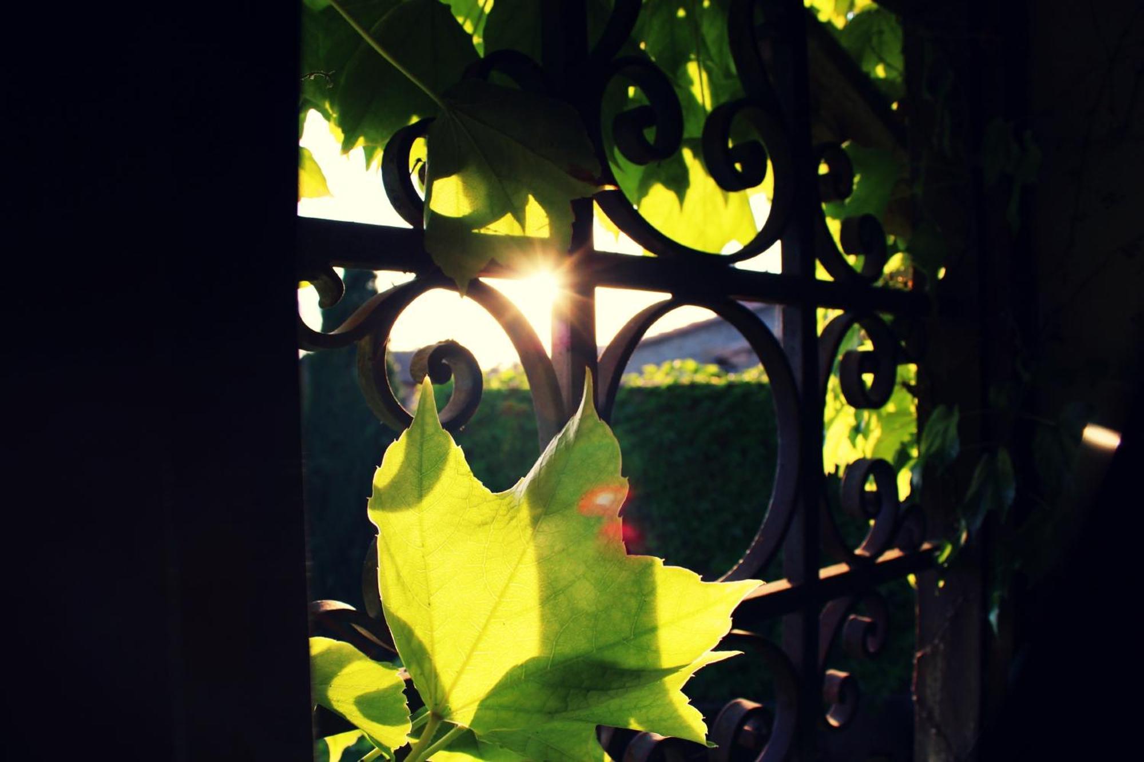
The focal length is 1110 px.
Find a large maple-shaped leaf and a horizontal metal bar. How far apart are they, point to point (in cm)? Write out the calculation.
Large maple-shaped leaf: at (537, 596), depth ≈ 44.1 cm
Horizontal metal bar: at (599, 268), depth ≈ 71.1 cm
Offset in the image plane ≈ 16.1 cm
Depth offset = 71.1 - 44.1 = 27.0 cm
Total distance = √(offset in the image plane² + depth offset²) = √(16.1² + 27.0²) = 31.4 cm
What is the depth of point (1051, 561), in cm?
104.1
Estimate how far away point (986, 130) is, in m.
1.066
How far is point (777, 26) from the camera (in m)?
0.887
